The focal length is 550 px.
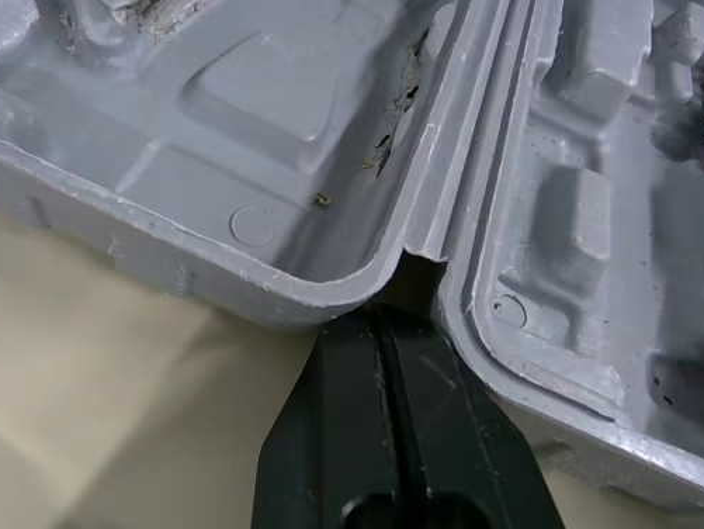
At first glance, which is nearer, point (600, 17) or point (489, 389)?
point (489, 389)

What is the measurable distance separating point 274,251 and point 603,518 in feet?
0.228

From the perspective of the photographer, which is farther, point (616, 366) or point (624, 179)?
point (624, 179)

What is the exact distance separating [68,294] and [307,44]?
3.08 inches

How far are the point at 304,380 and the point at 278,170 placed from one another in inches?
1.90

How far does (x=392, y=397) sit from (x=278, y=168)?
5.7 centimetres

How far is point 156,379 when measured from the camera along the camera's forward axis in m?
0.088

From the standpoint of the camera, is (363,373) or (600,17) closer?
(363,373)

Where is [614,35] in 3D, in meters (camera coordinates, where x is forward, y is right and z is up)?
(0.155, 0.071, 0.062)

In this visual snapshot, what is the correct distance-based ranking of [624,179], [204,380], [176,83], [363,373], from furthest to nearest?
1. [624,179]
2. [176,83]
3. [204,380]
4. [363,373]

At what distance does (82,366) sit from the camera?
0.282 feet

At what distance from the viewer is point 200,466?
8.4 cm

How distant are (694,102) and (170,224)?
0.529 ft

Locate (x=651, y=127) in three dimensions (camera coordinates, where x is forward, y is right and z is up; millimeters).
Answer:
(165, 86, 39)

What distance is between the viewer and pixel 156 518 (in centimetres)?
7.9

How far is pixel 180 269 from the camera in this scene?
8.2cm

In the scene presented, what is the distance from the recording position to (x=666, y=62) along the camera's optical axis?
0.584ft

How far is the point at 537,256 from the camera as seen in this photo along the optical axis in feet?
0.373

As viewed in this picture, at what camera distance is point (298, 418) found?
0.067 metres

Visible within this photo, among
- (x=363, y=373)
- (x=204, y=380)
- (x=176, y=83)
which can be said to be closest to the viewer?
(x=363, y=373)

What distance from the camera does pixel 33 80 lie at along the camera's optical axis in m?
0.097

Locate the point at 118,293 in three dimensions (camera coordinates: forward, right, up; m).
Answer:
(0.092, -0.040, -0.005)
